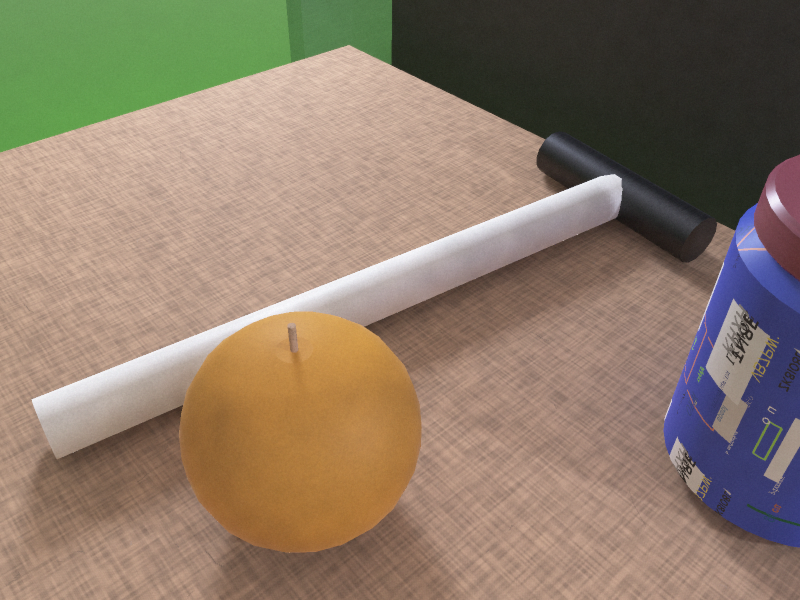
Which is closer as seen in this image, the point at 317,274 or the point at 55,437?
the point at 55,437

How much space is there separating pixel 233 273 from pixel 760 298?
0.249 meters

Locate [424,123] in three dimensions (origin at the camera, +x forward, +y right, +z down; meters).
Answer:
(0.502, 0.017, -0.121)

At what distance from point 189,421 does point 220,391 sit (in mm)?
16

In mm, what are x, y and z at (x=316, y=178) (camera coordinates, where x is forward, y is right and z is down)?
(445, -51, -74)

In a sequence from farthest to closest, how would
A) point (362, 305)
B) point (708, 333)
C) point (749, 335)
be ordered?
point (362, 305) > point (708, 333) > point (749, 335)

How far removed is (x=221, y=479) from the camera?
0.216m

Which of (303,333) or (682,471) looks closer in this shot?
(303,333)

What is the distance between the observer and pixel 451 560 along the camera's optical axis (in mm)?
254

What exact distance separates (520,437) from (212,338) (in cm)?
13.2

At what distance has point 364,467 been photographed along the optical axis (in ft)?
0.712

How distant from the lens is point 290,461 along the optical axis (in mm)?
210

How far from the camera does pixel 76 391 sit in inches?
10.91

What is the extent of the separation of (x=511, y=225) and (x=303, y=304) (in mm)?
116

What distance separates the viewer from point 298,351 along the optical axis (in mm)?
225

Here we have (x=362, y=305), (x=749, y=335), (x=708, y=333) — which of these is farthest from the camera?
(x=362, y=305)

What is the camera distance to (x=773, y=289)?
0.696ft

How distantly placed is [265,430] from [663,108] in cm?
37.5

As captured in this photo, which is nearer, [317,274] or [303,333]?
[303,333]

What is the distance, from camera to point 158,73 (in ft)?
6.875

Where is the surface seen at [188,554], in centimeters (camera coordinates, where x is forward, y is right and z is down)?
(25.4, -7.4, 8.9)

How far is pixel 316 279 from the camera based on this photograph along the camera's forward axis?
0.371 meters

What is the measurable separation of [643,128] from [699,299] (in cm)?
17.4
